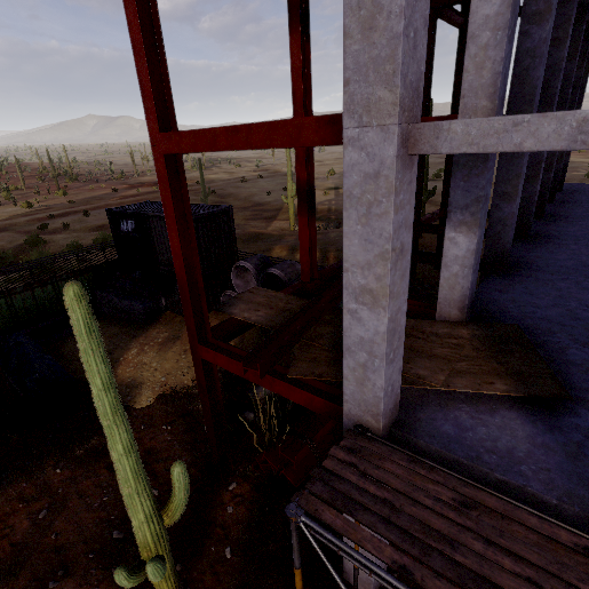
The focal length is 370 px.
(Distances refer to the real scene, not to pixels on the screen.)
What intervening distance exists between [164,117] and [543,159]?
1266cm

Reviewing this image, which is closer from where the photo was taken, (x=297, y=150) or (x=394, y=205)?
(x=394, y=205)

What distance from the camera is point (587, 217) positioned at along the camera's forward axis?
639 inches

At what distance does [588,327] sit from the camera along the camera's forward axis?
768 centimetres

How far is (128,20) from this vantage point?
18.2 ft

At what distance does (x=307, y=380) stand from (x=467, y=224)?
4.35m

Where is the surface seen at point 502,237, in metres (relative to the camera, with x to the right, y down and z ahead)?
(5.90, -1.62, 10.57)

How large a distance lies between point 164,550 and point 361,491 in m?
4.07

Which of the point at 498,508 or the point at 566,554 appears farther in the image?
the point at 498,508

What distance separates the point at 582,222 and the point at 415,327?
12.9 m

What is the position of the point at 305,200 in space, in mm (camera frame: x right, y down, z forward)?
(282, -2430, 9546)

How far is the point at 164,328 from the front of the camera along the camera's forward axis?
15.8 m

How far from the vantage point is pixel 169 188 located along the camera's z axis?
6.34 meters

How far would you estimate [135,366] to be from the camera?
13.5 metres

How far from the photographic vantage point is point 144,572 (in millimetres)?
5791

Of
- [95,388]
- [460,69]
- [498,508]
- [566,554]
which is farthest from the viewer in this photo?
[460,69]

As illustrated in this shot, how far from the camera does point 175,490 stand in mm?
6057

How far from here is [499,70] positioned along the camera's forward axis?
617 centimetres

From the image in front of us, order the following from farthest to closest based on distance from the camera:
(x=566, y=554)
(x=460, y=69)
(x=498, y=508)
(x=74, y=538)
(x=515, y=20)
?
(x=460, y=69)
(x=74, y=538)
(x=515, y=20)
(x=498, y=508)
(x=566, y=554)

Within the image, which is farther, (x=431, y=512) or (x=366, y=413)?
(x=366, y=413)

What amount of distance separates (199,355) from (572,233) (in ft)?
47.4

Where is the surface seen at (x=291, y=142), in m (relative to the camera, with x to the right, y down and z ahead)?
(-0.05, -1.86, 4.51)

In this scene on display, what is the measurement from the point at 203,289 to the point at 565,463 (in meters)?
6.34
